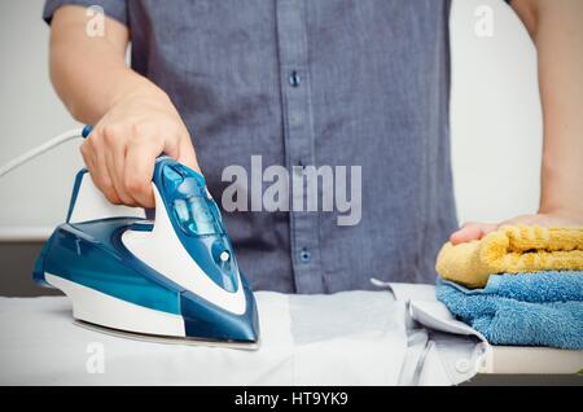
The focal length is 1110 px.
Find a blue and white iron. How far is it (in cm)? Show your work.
Pixel: (150, 263)
Edge pixels: (57, 227), (254, 307)
Span in pixels = √((254 - 57)² + (307 - 227)²) = 213 px
Actual span ≈ 24.0 cm
Depth = focal length · actual span / span in pixels = 1110 · 24.0 / 213 = 125.1 cm
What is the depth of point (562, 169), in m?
1.43
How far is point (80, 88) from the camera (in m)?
1.49
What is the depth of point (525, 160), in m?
1.78
